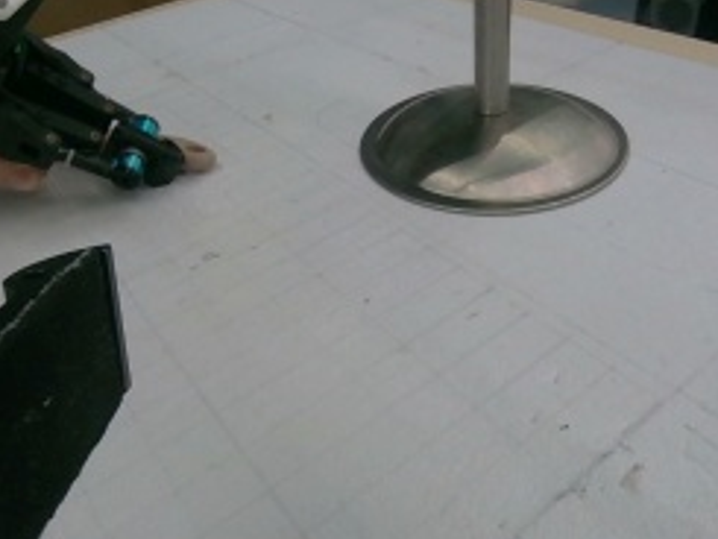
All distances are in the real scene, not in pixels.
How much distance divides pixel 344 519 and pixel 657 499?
0.090 m

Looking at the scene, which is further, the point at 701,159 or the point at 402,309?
the point at 701,159

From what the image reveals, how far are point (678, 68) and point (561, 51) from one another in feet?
0.256

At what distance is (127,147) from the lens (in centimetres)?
32.7

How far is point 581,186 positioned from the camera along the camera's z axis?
0.308 metres

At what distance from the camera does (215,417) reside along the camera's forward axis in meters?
0.223

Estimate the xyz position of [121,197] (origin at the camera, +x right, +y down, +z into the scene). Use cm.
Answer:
(-13.1, -4.0, 34.9)

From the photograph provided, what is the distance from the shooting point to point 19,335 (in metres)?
0.066

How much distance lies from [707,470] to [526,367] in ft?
0.208

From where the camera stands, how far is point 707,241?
10.76 inches

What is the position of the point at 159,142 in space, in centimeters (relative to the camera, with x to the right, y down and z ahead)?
(-10.7, -6.8, 33.7)

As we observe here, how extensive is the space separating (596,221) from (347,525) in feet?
0.595

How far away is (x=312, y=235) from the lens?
0.987 feet

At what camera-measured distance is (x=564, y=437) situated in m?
0.205

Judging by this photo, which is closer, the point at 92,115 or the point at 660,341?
the point at 660,341

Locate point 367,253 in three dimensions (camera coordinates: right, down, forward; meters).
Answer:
(0.004, -0.007, 0.288)

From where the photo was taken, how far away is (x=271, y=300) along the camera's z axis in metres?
0.269

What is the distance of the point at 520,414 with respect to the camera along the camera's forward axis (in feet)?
0.700

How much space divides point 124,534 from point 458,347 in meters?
0.128

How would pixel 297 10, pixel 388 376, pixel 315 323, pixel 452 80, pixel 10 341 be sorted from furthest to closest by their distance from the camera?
1. pixel 297 10
2. pixel 452 80
3. pixel 315 323
4. pixel 388 376
5. pixel 10 341

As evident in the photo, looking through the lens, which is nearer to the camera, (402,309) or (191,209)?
(402,309)

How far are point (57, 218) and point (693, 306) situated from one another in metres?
0.307

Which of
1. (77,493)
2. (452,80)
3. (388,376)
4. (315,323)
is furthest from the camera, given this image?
(452,80)
